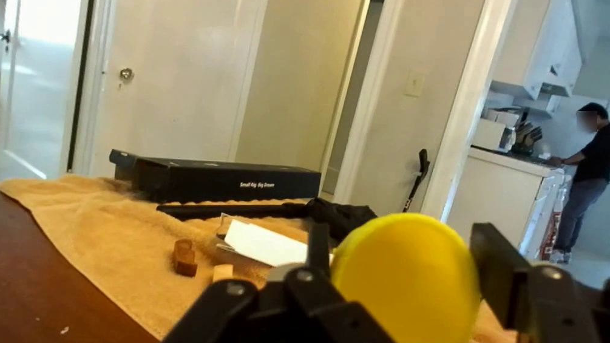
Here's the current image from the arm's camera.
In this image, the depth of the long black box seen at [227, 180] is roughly 0.909 meters.
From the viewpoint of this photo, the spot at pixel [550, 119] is 4.149 meters away.
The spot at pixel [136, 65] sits 2.066 meters from the camera.
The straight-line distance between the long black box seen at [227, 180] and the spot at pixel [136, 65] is 1.396 meters.
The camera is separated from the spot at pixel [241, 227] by 0.578 meters.
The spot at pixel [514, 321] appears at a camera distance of 0.128 meters.
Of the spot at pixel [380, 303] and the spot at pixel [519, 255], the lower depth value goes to the spot at pixel [519, 255].
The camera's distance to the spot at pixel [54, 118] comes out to 2.244 meters.
